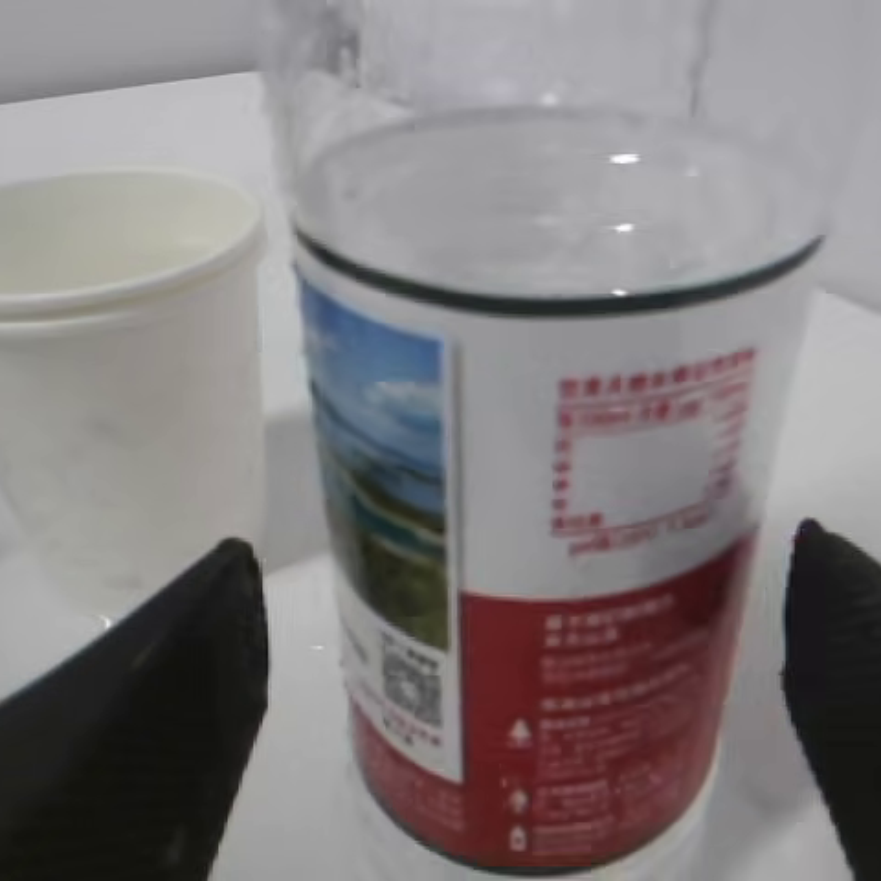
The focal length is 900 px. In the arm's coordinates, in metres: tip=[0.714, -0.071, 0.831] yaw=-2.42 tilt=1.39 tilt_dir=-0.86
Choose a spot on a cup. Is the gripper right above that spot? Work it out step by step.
Cup: at (101, 358)
Spot straight below the gripper: (494, 880)
Error right in the image ~ -0.089 m
Error up in the image ~ 0.084 m
Image right, in the arm's axes = (cos(yaw), sin(yaw)) = (cos(-2.42), sin(-2.42)) = (-0.751, -0.661)
Image up, in the arm's axes = (-sin(yaw), cos(yaw)) = (0.661, -0.751)
Move = error right * image right + error up * image up = -0.089 * (-0.751, -0.661) + 0.084 * (0.661, -0.751) = (0.122, -0.004) m
Goal = tip + move = (0.714, -0.071) + (0.122, -0.004) = (0.836, -0.075) m
Distance to move = sqrt(0.122**2 + (-0.004)**2) = 0.122 m
Lined up (within 0.02 m)? 0.122 >= 0.02, so no
